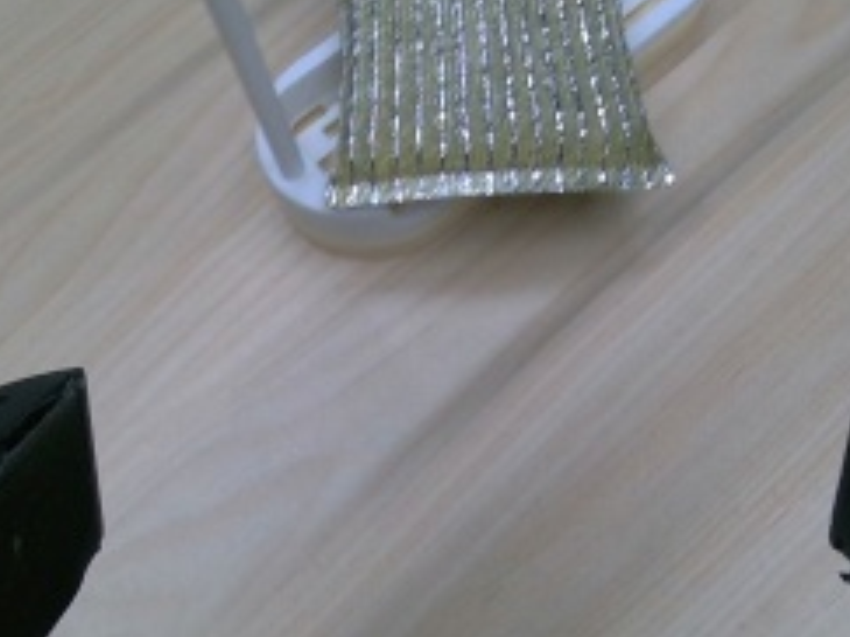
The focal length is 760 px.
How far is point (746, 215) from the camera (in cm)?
22.7
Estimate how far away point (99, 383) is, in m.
0.239
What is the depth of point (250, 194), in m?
0.256
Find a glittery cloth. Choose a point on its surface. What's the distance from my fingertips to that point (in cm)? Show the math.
Where the fingertips would meet: pixel (460, 407), depth ≈ 11.4 cm
Glittery cloth: pixel (491, 103), depth ≈ 21.9 cm
Forward = object depth - fingertip depth = 21.9 - 11.4 = 10.5 cm
Right of the fingertips ≈ 1.8 cm
Down from the fingertips ≈ -8.1 cm
Distance = √(forward² + right² + down²) = √(10.5² + 1.8² + (-8.1)²) = 13.4 cm
